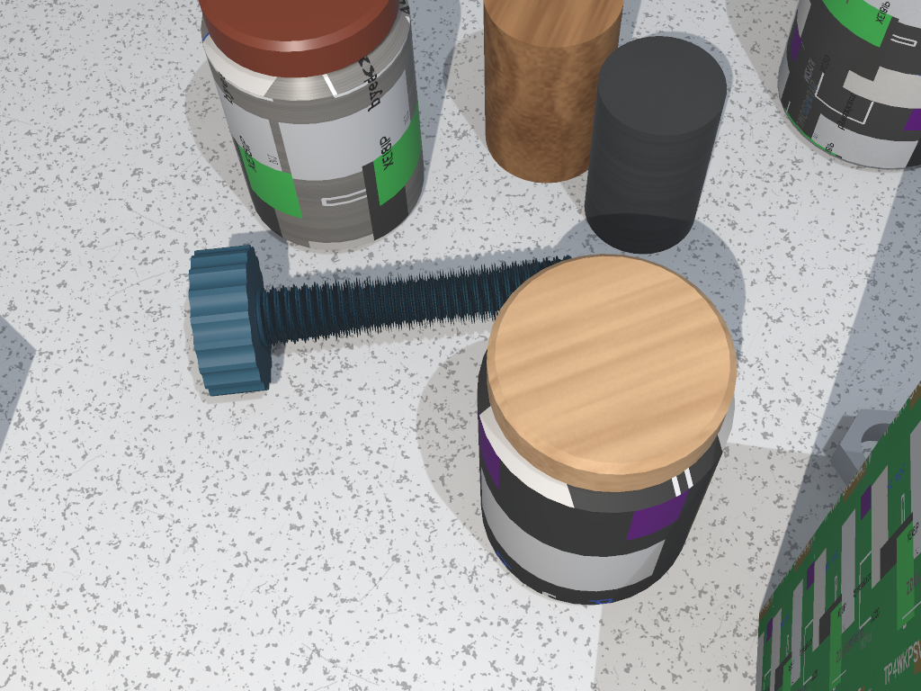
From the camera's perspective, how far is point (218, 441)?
394 mm

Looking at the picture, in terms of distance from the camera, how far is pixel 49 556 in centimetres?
37.6

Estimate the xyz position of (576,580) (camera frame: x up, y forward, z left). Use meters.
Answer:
(-0.067, 0.339, -0.033)

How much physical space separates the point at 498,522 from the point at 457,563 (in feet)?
0.131

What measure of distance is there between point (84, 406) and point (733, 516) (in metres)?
0.218

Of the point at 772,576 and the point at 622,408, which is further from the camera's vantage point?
the point at 772,576

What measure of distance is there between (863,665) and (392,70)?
0.714 feet

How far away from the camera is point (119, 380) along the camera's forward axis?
40.6 centimetres

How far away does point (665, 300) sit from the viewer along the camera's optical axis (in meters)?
0.294

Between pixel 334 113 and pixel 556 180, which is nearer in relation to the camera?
pixel 334 113

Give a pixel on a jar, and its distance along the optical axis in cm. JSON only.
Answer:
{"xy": [601, 424], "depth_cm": 27.8}

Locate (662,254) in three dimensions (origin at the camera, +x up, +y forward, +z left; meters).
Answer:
(0.033, 0.424, -0.072)

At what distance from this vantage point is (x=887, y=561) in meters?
0.229

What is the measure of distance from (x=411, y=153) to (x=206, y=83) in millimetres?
111

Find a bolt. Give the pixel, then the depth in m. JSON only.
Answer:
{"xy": [263, 317], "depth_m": 0.382}

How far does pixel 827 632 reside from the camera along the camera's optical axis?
270 millimetres

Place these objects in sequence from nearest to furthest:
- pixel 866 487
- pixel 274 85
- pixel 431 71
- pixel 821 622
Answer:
pixel 866 487 < pixel 821 622 < pixel 274 85 < pixel 431 71

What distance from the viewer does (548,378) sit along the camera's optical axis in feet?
0.933

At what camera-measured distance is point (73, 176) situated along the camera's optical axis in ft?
1.468
